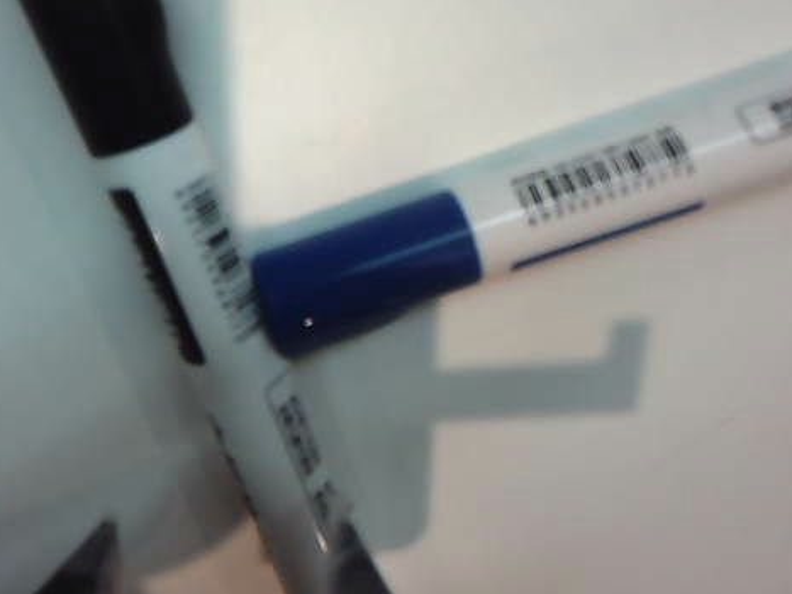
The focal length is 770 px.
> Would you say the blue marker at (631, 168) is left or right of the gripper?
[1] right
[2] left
[1]
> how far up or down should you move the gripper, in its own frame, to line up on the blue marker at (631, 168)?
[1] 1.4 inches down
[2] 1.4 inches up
[2]
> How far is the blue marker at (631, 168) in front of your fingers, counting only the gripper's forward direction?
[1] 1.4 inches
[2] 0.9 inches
[1]
